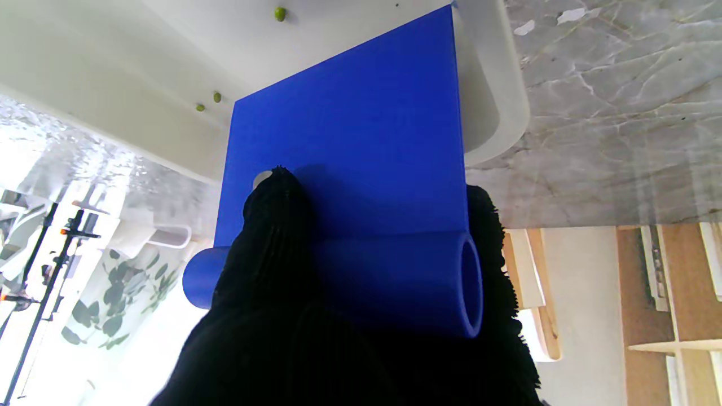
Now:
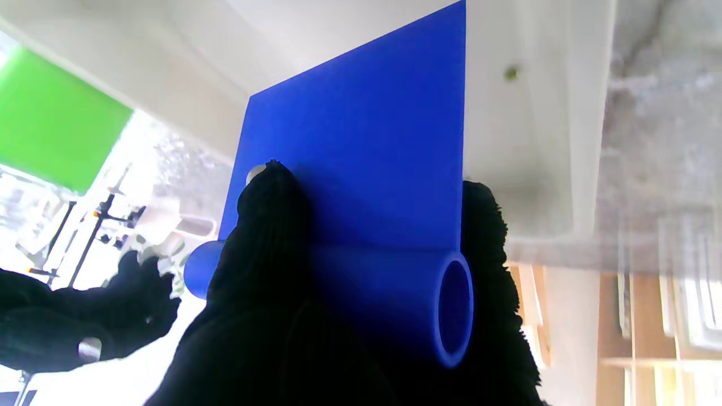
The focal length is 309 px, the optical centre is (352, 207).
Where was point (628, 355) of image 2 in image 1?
[668, 333]
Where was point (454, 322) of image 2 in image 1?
on the gripper
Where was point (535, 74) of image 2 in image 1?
out of view
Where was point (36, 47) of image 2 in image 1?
out of view
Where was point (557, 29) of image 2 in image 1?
out of view
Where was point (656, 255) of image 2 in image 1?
[694, 183]
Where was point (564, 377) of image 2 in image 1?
[580, 372]
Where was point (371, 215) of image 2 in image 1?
moved
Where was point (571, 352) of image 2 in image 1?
[586, 336]
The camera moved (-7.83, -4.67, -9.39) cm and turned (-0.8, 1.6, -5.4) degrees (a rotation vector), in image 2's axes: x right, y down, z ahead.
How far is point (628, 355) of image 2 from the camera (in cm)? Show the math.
Match in image 1: (668, 333)
Lens distortion: small
Corrected for the turn = (668, 333) rotated by (0.8, -1.6, 5.4) degrees = (637, 352)
Parallax in x = 637 - 628 = 9 px, too small to triangulate
Depth by eye: about 33.8 cm
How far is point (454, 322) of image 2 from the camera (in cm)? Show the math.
Match in image 1: it moves with the camera, so can't triangulate
Depth by eye: about 7.7 cm
